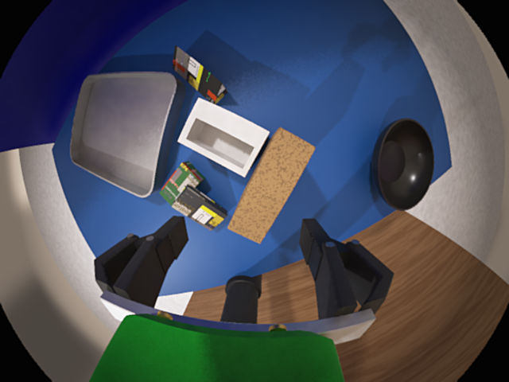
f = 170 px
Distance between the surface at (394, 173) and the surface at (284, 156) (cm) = 31.3
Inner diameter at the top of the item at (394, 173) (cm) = 17.1
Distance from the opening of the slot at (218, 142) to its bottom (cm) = 4.5
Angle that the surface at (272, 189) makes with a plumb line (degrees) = 90
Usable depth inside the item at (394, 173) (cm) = 6.0
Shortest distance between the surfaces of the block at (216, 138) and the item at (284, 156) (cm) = 0.6
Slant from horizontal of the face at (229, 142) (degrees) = 0
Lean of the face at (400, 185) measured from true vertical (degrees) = 53
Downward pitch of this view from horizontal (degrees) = 75
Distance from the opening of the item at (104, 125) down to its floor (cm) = 3.6
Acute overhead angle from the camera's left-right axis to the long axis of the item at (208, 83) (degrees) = 46
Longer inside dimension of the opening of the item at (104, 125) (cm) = 34.4
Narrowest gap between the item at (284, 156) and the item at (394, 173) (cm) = 14.2
